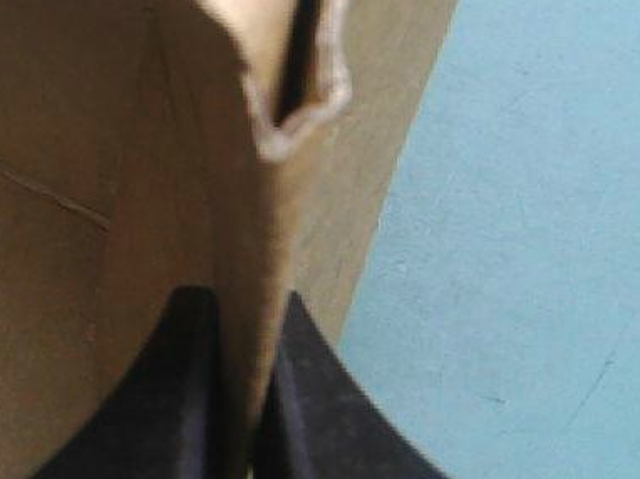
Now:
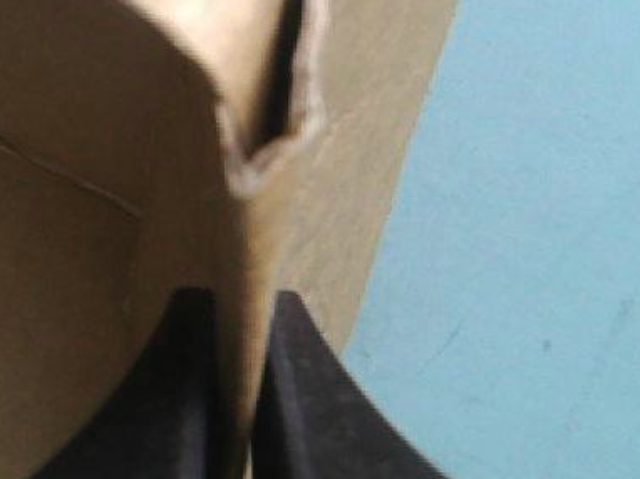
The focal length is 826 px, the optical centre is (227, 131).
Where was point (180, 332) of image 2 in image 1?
on the gripper
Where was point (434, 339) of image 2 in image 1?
[584, 374]
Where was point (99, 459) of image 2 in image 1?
on the gripper
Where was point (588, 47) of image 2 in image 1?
out of view
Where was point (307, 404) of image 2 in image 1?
on the gripper
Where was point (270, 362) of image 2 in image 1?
on the gripper
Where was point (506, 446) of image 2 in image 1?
out of view
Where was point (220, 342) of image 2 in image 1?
on the gripper
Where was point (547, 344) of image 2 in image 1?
out of view
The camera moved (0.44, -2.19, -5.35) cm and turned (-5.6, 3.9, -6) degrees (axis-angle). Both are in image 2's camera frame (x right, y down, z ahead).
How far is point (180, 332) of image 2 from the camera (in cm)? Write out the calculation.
Same point in image 1: it moves with the camera, so can't triangulate
Depth ~ 10.3 cm
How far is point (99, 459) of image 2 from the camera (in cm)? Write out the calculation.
Same point in image 1: it moves with the camera, so can't triangulate
Depth ~ 7.6 cm
